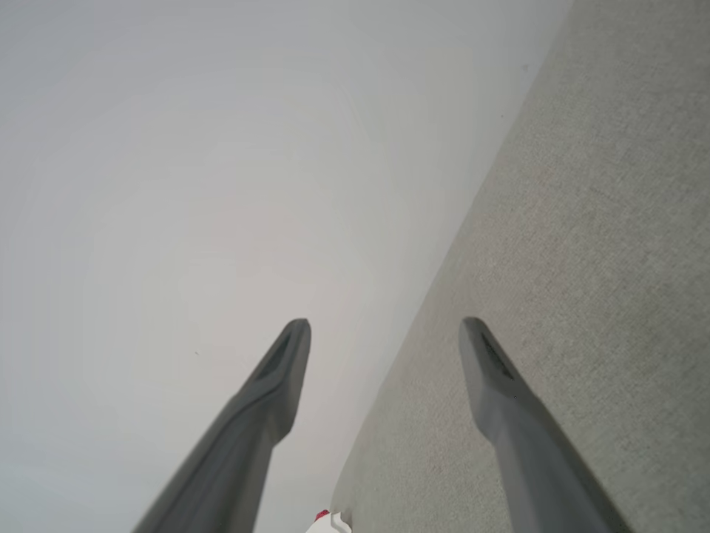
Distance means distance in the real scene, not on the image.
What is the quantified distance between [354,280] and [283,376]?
21.05 inches

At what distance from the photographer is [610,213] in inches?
7.41

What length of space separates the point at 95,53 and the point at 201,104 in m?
0.139

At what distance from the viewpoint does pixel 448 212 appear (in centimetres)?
56.3

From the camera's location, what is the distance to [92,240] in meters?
0.586

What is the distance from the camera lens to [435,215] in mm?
566

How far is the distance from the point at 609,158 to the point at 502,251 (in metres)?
0.104

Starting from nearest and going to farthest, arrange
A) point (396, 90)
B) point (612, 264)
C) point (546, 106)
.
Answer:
point (612, 264) → point (546, 106) → point (396, 90)

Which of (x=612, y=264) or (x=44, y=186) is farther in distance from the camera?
(x=44, y=186)

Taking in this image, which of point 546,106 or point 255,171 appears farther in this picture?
point 255,171

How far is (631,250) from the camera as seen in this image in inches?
6.69

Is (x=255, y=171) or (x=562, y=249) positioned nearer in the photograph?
(x=562, y=249)

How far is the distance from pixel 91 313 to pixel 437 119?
0.651 meters

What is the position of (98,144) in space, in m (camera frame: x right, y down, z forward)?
(-0.359, -0.171, 0.522)

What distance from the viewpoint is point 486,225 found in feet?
1.077

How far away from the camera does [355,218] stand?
22.50 inches

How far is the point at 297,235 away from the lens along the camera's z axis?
1.920 feet

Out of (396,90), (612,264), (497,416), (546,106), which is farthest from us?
(396,90)

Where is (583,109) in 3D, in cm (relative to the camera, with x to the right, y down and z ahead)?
(15.4, -10.6, 23.5)

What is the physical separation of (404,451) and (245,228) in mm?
392

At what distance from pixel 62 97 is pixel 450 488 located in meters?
0.648

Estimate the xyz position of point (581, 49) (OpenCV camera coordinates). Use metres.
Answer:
(0.168, -0.161, 0.257)

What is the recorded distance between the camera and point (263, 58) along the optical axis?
1.563 feet
